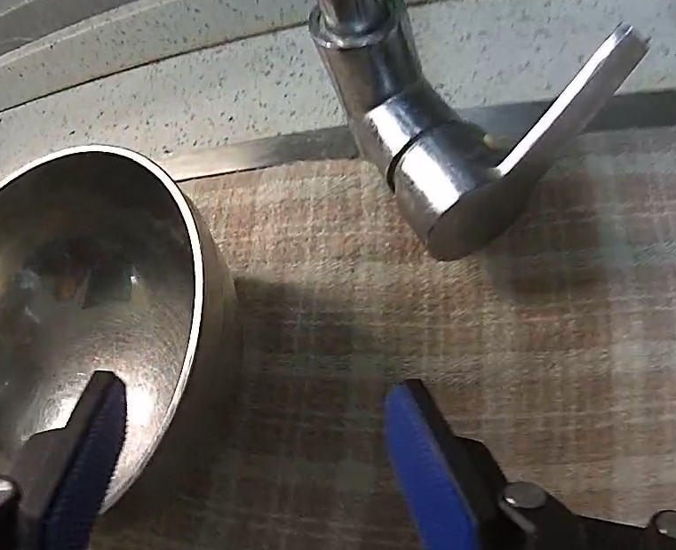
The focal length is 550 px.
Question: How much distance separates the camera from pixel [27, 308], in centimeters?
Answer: Approximately 19.9 centimeters.

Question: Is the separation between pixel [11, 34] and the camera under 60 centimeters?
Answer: Yes

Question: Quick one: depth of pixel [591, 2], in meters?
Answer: I'd estimate 0.276 meters.

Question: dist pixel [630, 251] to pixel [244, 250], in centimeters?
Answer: Just about 15.8 centimeters.

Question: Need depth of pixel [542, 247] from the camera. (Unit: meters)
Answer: Approximately 0.197 meters.

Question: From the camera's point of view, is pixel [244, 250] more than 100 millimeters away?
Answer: Yes

